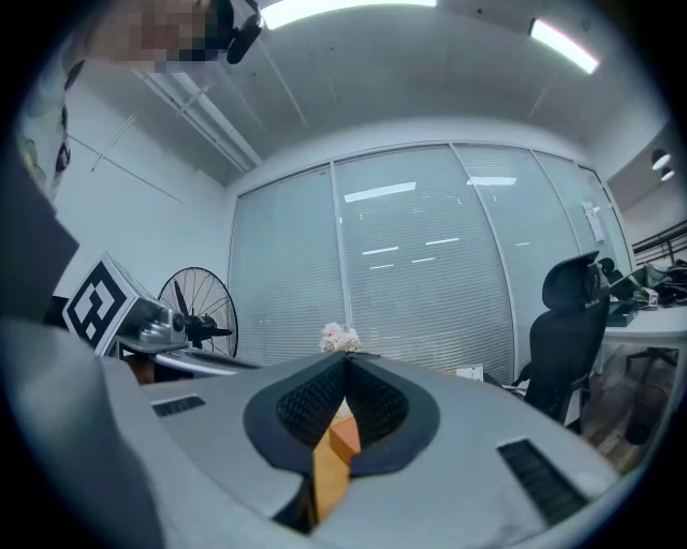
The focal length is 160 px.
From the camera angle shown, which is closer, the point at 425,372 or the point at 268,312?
the point at 425,372

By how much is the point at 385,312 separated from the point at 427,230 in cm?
62.1

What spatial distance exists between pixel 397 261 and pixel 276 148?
6.049 feet

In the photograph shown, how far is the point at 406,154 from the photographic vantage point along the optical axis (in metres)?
1.159

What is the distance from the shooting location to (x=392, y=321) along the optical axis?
0.957 m

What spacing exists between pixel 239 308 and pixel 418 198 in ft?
5.516

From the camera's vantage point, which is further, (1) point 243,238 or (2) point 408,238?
(1) point 243,238

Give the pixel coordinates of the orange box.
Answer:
(341,440)

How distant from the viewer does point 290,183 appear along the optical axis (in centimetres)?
136.0

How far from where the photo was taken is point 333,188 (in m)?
1.227

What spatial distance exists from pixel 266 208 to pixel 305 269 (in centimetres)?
75.5

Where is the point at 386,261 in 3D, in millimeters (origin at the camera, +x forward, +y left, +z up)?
(1033, -277, 72)

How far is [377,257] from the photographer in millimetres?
1050

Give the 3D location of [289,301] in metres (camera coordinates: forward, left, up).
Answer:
(1.137, 0.403, -0.218)

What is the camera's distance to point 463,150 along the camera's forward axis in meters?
1.056

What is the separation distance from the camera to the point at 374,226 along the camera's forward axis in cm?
109.5

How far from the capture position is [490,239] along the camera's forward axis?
898mm

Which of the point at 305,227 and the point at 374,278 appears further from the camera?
the point at 305,227
